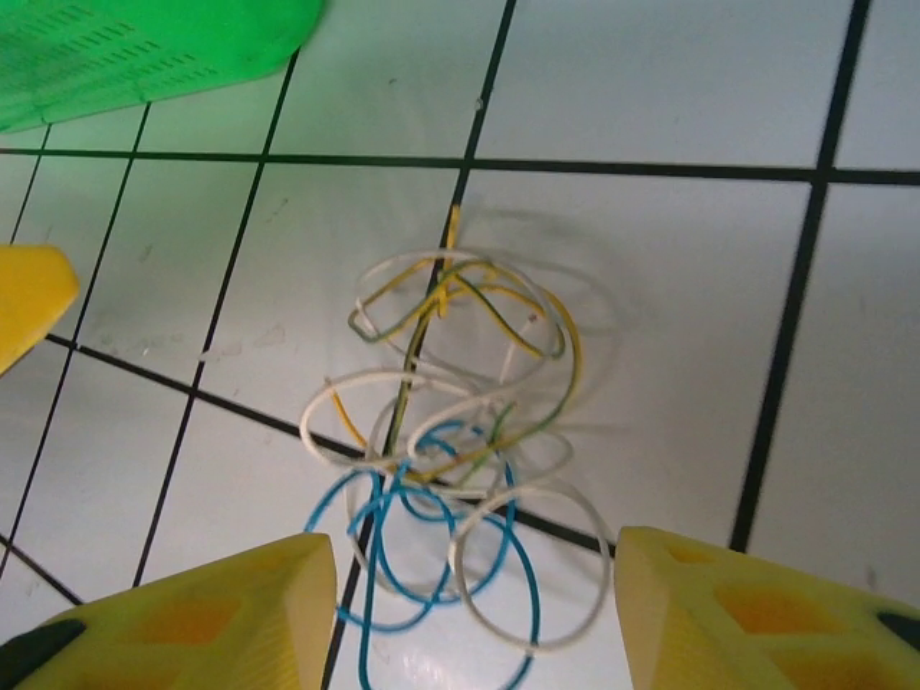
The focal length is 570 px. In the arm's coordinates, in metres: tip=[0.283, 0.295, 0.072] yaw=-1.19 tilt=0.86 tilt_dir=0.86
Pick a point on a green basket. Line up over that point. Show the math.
Green basket: pixel (78, 58)
Spot straight below the gripper: (585, 542)
Offset right in the image ≈ -0.170 m
Offset up in the image ≈ 0.180 m
Image right, in the arm's axes = (cos(yaw), sin(yaw)) = (cos(-1.19), sin(-1.19)) = (0.372, -0.928)
Image up, in the arm's axes = (-sin(yaw), cos(yaw)) = (0.928, 0.372)
Move = offset right × image right + offset up × image up = -0.170 × (0.372, -0.928) + 0.180 × (0.928, 0.372) = (0.104, 0.225) m
Goal = tip + move = (0.283, 0.295) + (0.104, 0.225) = (0.387, 0.520) m
Length of the move = √(0.104² + 0.225²) = 0.248 m
Lined up already (within 0.02 m)? 0.248 ≥ 0.02, so no
